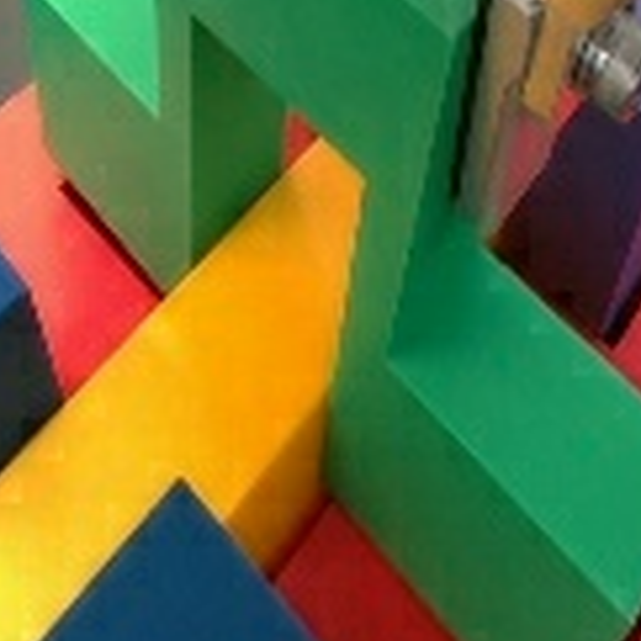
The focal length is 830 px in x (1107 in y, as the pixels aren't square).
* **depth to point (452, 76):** 104 millimeters
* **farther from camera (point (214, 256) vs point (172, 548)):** Point (214, 256)
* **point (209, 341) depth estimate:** 170 millimeters
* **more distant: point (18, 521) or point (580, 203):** Point (580, 203)
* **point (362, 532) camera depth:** 185 millimeters
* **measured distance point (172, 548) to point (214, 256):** 67 millimeters
